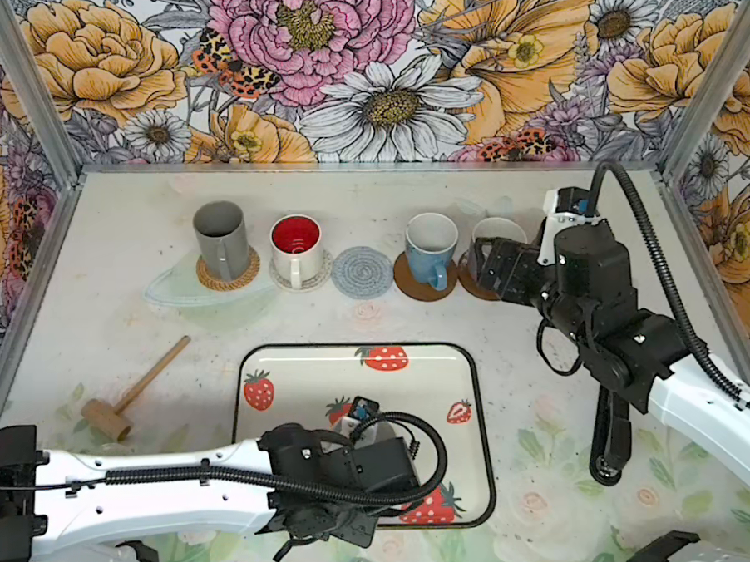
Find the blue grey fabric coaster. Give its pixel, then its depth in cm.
(361, 272), 107.9 cm
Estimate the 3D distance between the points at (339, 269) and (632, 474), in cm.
52.9
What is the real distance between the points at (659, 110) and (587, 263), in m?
0.749
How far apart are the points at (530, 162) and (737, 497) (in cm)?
68.3
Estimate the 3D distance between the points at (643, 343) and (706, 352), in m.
0.050
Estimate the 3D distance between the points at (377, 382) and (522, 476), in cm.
23.8
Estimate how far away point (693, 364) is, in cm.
54.3
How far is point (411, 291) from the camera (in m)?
1.051
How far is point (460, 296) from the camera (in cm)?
106.0
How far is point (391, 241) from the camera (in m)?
1.136
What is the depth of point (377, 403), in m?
0.732
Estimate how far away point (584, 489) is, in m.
0.851
